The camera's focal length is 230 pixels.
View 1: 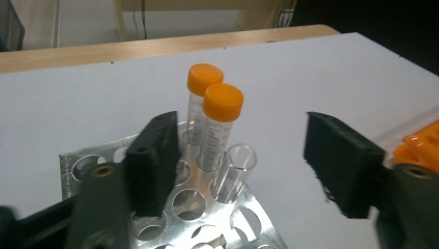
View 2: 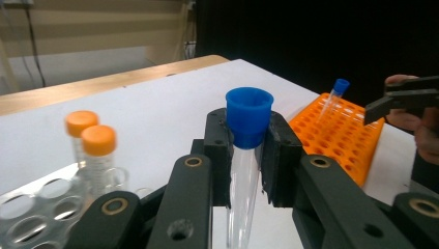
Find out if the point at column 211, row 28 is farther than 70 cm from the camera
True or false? True.
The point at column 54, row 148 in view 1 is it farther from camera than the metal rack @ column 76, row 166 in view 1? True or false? True.
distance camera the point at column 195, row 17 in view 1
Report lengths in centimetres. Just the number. 221.2
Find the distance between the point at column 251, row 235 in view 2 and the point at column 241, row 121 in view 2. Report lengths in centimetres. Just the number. 19.8
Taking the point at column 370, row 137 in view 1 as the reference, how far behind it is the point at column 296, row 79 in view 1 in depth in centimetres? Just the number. 8.3
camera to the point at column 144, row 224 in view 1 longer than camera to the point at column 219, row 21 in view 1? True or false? False.
